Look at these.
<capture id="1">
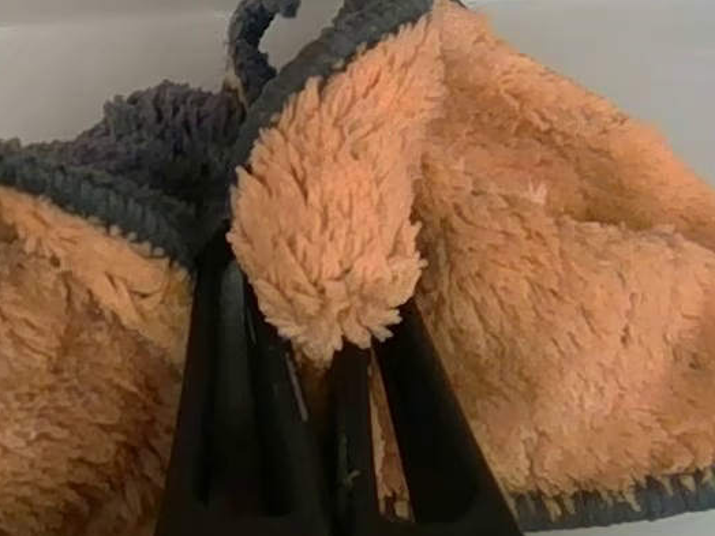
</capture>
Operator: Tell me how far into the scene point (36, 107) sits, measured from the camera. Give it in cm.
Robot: 17.4
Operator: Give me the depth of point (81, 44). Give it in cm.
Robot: 18.0
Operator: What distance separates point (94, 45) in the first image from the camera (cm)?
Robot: 18.0
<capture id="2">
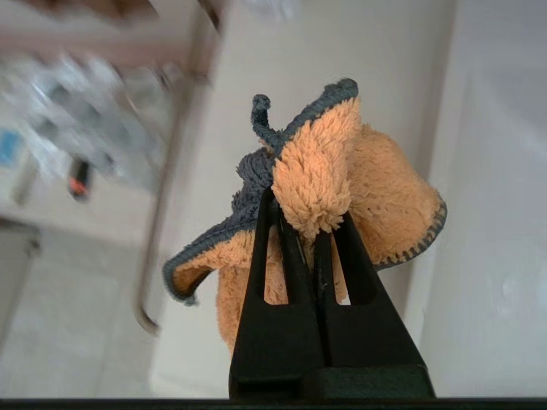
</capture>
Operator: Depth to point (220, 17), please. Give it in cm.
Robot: 45.0
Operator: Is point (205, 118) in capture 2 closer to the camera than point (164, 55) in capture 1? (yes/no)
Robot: No.
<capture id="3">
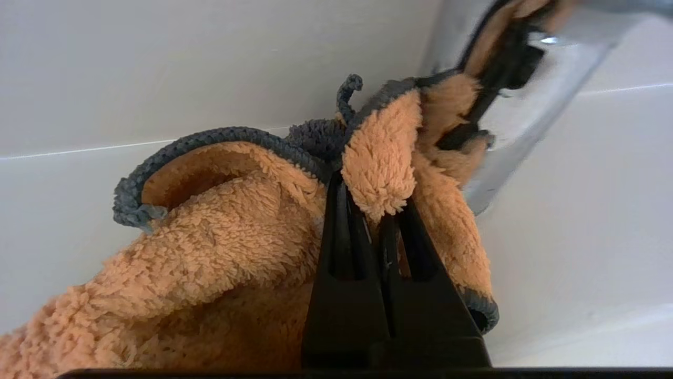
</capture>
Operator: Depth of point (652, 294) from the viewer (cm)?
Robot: 21.9
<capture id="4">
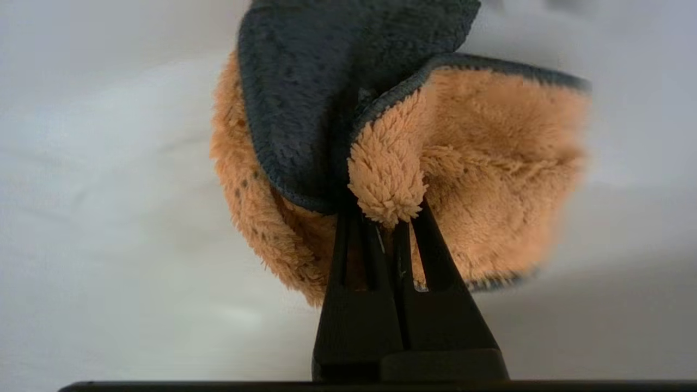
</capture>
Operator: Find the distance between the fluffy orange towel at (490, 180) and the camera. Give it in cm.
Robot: 13.0
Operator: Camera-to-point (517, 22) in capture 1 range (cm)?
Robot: 20.1
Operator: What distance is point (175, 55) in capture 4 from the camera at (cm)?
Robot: 13.6
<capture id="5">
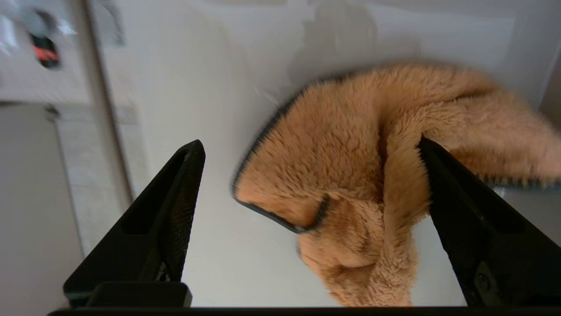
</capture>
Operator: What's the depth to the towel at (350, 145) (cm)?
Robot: 12.1
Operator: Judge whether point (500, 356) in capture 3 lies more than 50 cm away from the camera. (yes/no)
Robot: No.
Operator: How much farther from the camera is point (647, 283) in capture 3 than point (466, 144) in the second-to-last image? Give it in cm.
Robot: 8.5
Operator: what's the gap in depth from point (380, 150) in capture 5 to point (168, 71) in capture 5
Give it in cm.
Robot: 5.5
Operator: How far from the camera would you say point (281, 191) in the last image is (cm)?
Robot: 13.8
